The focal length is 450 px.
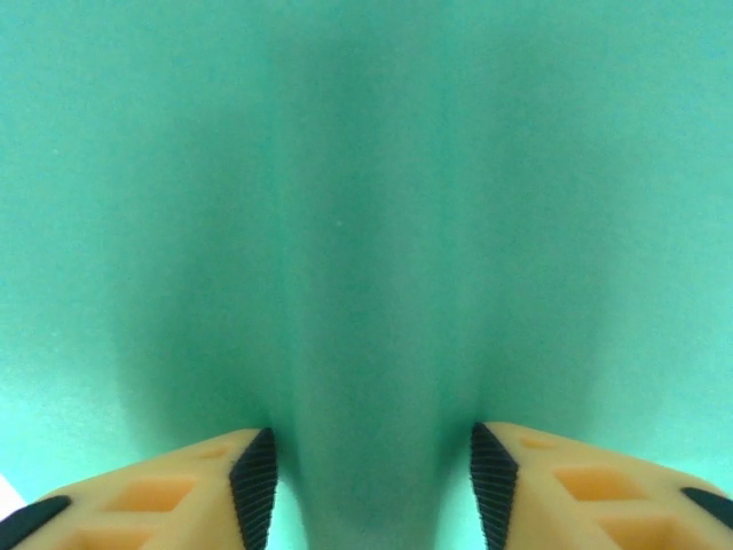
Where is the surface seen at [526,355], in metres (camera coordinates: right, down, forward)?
(0.030, 0.015, 0.084)

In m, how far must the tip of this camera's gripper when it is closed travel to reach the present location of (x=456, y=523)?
0.026

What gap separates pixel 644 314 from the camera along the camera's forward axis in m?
0.083

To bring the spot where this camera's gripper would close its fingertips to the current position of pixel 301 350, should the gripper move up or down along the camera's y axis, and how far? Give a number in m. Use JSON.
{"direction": "up", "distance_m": 0.022}

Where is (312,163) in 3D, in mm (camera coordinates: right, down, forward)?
(-9, -18, 71)

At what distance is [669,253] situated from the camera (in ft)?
0.260

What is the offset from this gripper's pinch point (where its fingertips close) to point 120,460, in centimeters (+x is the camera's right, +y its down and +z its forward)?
(-5.3, 0.4, 0.0)

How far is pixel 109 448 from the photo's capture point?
0.303 ft

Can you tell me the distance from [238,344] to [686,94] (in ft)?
0.283

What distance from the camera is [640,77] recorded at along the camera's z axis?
69 mm

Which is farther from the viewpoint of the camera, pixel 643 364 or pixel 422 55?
pixel 643 364

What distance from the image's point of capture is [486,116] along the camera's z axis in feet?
0.230

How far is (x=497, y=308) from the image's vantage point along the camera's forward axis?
0.081 metres

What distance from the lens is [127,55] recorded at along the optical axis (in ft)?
0.219

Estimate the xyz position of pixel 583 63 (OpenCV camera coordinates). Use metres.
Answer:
(0.033, -0.032, 0.068)

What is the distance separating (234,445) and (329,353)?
2.4 centimetres

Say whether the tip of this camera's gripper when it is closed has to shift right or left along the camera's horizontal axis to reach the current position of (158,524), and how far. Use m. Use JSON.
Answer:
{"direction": "left", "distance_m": 0.029}

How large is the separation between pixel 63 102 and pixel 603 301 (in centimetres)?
9.7

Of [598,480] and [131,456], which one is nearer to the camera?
[598,480]

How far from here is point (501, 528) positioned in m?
0.080

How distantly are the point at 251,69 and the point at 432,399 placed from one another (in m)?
0.065

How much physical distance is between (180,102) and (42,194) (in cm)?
2.9

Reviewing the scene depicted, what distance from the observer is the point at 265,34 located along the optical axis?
66mm

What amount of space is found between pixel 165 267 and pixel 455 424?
0.062 meters
